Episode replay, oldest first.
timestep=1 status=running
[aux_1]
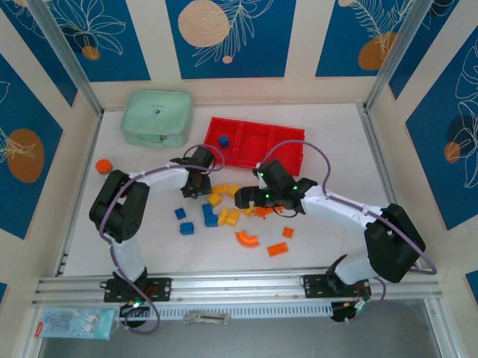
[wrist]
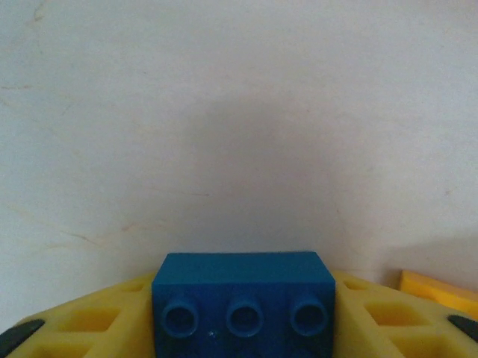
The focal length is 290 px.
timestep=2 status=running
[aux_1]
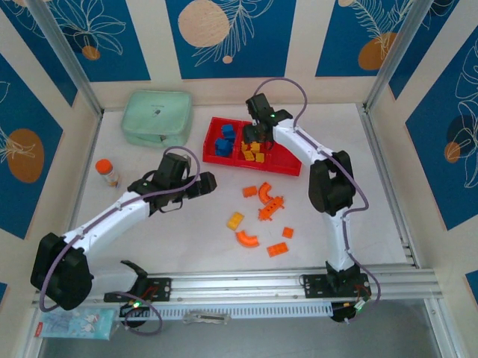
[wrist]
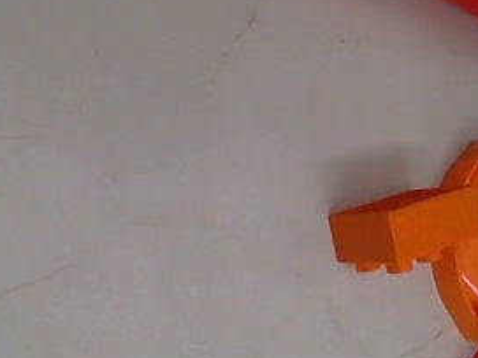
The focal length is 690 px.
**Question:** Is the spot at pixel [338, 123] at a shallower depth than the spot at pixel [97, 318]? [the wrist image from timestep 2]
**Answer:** No.

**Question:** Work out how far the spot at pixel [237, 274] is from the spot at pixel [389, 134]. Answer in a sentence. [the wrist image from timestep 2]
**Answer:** A string stretched from the spot at pixel [237, 274] to the spot at pixel [389, 134] would measure 0.094 m.

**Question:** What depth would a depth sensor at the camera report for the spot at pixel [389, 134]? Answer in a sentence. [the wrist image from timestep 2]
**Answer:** The spot at pixel [389, 134] lies at roughly 0.295 m from the camera.

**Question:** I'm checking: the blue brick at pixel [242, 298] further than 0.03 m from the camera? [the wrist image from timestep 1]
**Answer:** Yes.

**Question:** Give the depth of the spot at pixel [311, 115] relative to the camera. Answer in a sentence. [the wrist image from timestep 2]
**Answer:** The image puts the spot at pixel [311, 115] at a depth of 0.273 m.

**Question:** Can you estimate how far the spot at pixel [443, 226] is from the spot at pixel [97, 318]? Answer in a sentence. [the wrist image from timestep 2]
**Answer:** A string stretched from the spot at pixel [97, 318] to the spot at pixel [443, 226] would measure 0.132 m.

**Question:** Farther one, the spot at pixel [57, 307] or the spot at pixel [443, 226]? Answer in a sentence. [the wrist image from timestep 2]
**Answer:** Out of the spot at pixel [57, 307] and the spot at pixel [443, 226], the one further from the camera is the spot at pixel [443, 226].

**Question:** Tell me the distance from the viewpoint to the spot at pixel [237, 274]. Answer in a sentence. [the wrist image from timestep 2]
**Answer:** The spot at pixel [237, 274] is at a depth of 0.248 m.

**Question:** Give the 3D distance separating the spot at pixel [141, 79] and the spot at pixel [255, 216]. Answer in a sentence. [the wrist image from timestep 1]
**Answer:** From the spot at pixel [141, 79] to the spot at pixel [255, 216] it is 0.054 m.

